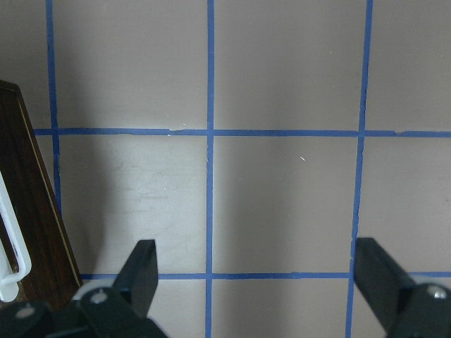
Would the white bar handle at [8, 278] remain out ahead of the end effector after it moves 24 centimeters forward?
no
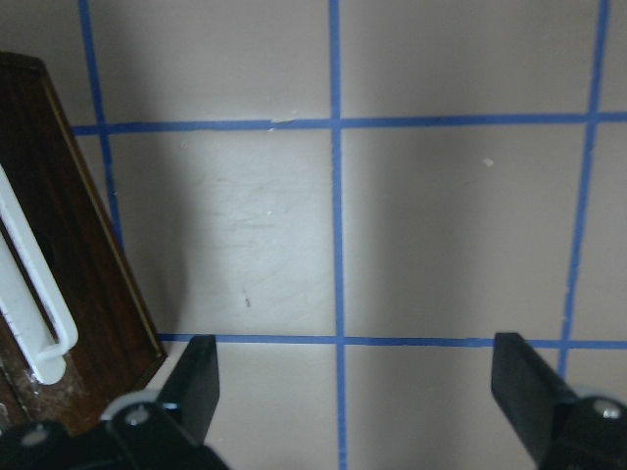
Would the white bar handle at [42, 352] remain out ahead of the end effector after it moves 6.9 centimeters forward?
yes
